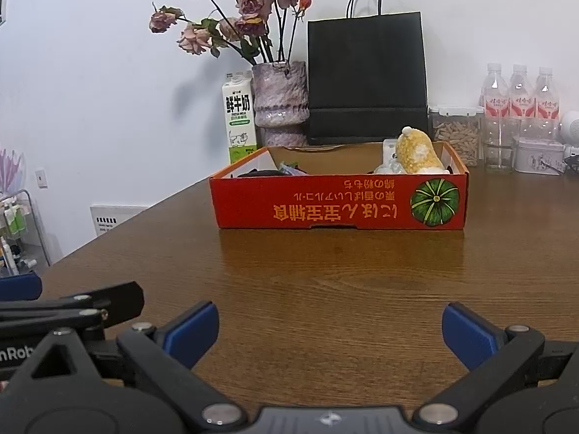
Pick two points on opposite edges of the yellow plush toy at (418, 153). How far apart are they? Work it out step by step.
Actual size ≈ 5.3 cm
Edge pixels: (400, 163), (432, 146)
Size in pixels = √((432 - 400)² + (163 - 146)²) = 36 px
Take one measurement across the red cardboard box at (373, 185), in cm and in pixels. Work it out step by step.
Actual size ≈ 32.8 cm
Edge pixels: (209, 184), (467, 186)
Size in pixels = √((467 - 209)² + (186 - 184)²) = 258 px
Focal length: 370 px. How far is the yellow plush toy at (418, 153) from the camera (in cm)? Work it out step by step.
Depth = focal length · actual size / size in pixels = 370 · 5.3 / 36 = 54.5 cm
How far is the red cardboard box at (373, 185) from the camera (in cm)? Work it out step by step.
Depth = focal length · actual size / size in pixels = 370 · 32.8 / 258 = 47.0 cm
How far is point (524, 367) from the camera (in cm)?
7.1
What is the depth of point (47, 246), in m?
1.486
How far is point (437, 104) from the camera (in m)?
0.818
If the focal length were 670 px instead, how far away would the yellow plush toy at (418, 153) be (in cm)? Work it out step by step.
Depth = focal length · actual size / size in pixels = 670 · 5.3 / 36 = 98.6 cm
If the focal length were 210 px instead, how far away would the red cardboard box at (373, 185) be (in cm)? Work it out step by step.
Depth = focal length · actual size / size in pixels = 210 · 32.8 / 258 = 26.7 cm
